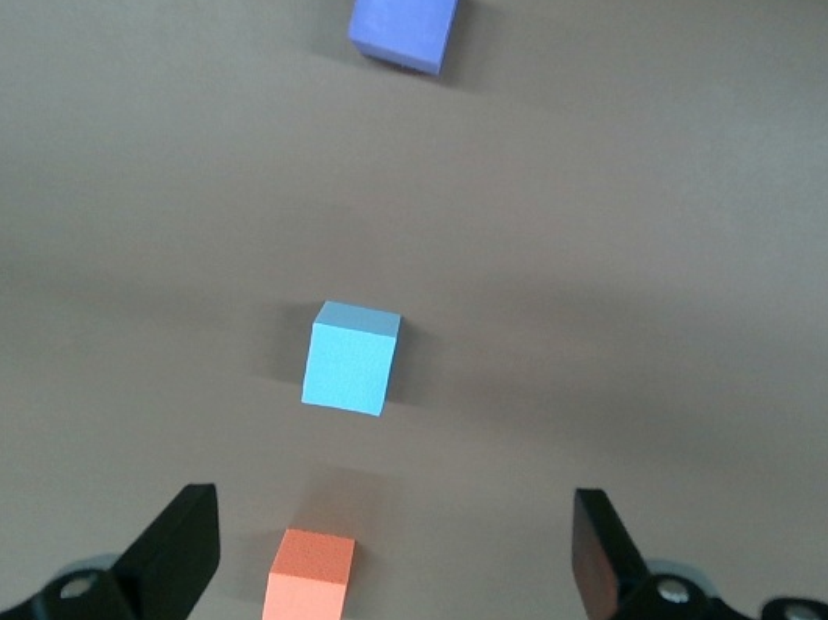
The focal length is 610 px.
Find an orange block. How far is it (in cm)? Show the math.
Location: (310, 572)
Endpoints: (267, 582), (344, 596)
Apparent span = √((344 - 267)² + (596 - 582)²) = 78 px
Physical span ≈ 6.1 cm
Distance from the camera = focal length × physical span / apparent span = 610 × 6.1 / 78 = 47.7 cm
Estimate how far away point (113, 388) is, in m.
0.488
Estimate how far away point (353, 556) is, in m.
0.528
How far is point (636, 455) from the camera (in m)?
0.509
